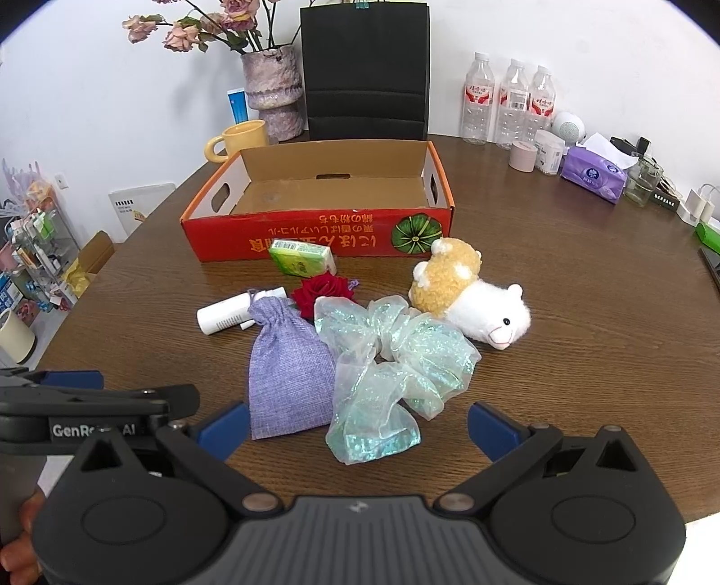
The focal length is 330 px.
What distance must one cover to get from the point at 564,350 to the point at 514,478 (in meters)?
0.304

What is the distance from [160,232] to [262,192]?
7.59 inches

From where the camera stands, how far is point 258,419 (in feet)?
0.890

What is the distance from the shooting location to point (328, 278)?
32.8cm

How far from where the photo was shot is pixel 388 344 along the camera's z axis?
0.889ft

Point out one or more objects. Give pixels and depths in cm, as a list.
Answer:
- green packet (302, 257): 34.2 cm
- plush sheep (473, 295): 29.1 cm
- white bottle (224, 315): 32.4 cm
- vase (272, 90): 58.5 cm
- black chair (364, 67): 51.4 cm
- iridescent organza bow (391, 368): 25.2 cm

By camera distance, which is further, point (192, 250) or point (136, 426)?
point (192, 250)

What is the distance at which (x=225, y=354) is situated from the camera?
323mm

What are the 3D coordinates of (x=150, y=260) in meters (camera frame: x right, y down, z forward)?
(-0.323, -0.100, 0.439)

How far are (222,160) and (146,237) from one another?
0.262 meters

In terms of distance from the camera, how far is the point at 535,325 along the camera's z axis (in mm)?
328

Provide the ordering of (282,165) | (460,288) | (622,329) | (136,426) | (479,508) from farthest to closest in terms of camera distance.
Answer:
(282,165), (622,329), (460,288), (136,426), (479,508)

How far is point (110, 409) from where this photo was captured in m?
0.088

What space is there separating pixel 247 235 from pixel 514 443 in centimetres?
37.1

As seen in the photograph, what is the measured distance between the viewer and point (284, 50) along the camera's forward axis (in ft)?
1.719

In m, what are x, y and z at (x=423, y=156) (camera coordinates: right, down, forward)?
(0.106, -0.280, 0.501)

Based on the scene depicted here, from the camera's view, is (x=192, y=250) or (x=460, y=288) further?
(x=192, y=250)

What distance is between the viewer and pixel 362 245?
0.387 metres
